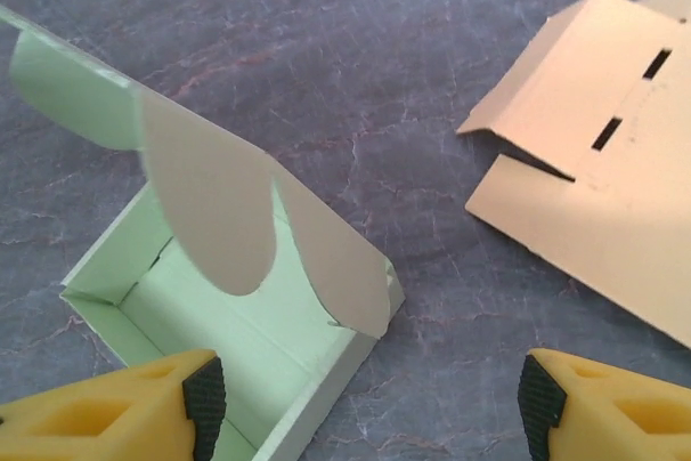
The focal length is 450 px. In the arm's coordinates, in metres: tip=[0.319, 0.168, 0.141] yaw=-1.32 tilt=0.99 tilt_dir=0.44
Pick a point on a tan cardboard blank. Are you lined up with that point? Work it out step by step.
Tan cardboard blank: at (640, 227)
Spot straight below the gripper: (448, 412)
Error right in the image ~ 0.091 m
Error up in the image ~ 0.069 m
Image right, in the arm's axes = (cos(yaw), sin(yaw)) = (cos(-1.32), sin(-1.32)) = (0.248, -0.969)
Image up, in the arm's axes = (-sin(yaw), cos(yaw)) = (0.969, 0.248)
Move = error right * image right + error up * image up = 0.091 * (0.248, -0.969) + 0.069 * (0.969, 0.248) = (0.089, -0.071) m
Goal = tip + move = (0.319, 0.168) + (0.089, -0.071) = (0.408, 0.097) m
Length of the move = sqrt(0.089**2 + (-0.071)**2) = 0.114 m
Lined up (within 0.02 m)? 0.114 >= 0.02, so no
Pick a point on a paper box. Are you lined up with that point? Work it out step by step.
Paper box: at (226, 259)
Spot straight below the gripper: (448, 412)
Error right in the image ~ -0.022 m
Error up in the image ~ 0.018 m
Image right, in the arm's axes = (cos(yaw), sin(yaw)) = (cos(-1.32), sin(-1.32)) = (0.248, -0.969)
Image up, in the arm's axes = (-sin(yaw), cos(yaw)) = (0.969, 0.248)
Move = error right * image right + error up * image up = -0.022 * (0.248, -0.969) + 0.018 * (0.969, 0.248) = (0.012, 0.026) m
Goal = tip + move = (0.319, 0.168) + (0.012, 0.026) = (0.331, 0.194) m
Length of the move = sqrt(0.012**2 + 0.026**2) = 0.029 m
Lined up (within 0.02 m)? 0.029 >= 0.02, so no
